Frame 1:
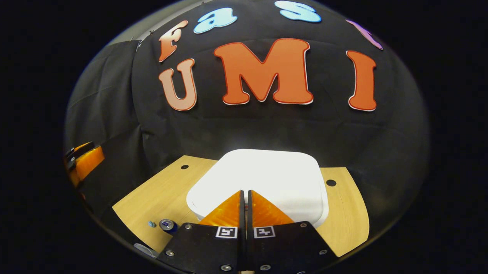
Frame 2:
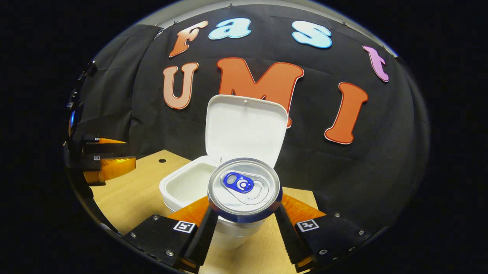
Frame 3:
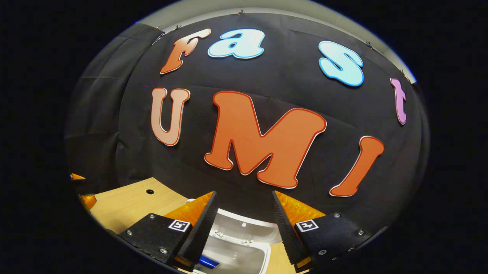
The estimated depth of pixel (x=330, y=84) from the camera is 10.5 in.
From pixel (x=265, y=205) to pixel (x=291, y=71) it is 21.5 in.
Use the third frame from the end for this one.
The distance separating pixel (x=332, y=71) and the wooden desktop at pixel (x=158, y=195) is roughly 35.9 in.
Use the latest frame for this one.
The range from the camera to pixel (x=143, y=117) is 21.0 in.
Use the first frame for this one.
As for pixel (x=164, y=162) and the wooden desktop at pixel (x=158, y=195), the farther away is pixel (x=164, y=162).
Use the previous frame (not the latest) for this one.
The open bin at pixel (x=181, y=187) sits 9.5 in from the camera.
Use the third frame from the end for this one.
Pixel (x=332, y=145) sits 16.9 in from the camera.
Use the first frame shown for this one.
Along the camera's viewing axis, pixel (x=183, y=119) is 24.7 in out.
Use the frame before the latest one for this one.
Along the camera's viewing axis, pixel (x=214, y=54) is 16.9 in out.
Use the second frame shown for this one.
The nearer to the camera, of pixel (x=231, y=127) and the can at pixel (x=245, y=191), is the can at pixel (x=245, y=191).
